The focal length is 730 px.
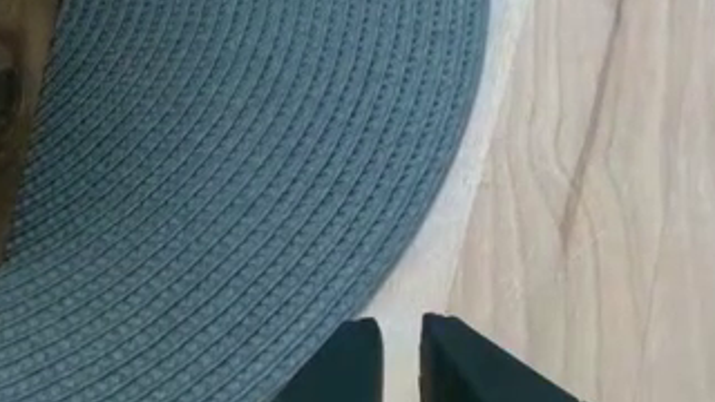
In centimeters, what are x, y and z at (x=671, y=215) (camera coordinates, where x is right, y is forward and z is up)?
(8.5, 19.9, -0.4)

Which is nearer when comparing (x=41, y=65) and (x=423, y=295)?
(x=423, y=295)

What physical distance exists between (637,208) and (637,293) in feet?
0.082

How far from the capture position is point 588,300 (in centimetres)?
19.1

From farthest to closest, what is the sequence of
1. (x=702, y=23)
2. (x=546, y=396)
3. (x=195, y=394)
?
(x=702, y=23)
(x=195, y=394)
(x=546, y=396)

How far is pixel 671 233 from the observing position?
0.197 m

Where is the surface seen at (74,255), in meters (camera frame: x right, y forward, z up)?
(-0.083, 0.208, -0.016)

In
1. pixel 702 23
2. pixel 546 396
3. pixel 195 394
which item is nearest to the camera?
pixel 546 396

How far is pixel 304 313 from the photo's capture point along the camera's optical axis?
193 millimetres

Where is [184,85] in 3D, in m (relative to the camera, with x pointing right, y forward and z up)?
(-0.056, 0.233, 0.037)

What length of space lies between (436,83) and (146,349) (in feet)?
0.377

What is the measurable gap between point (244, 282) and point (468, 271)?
0.061m

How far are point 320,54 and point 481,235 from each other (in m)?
0.079

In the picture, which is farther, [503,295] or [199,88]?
[199,88]

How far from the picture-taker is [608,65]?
8.65 inches

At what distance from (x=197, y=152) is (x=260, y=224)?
33 mm

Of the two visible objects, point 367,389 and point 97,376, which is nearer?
point 367,389

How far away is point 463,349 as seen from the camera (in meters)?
0.092

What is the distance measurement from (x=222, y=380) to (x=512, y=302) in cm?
7.9

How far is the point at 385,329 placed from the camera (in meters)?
0.191

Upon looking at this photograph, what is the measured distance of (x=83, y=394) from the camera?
0.617ft

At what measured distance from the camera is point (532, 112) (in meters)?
0.216

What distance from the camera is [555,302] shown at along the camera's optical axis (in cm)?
19.1
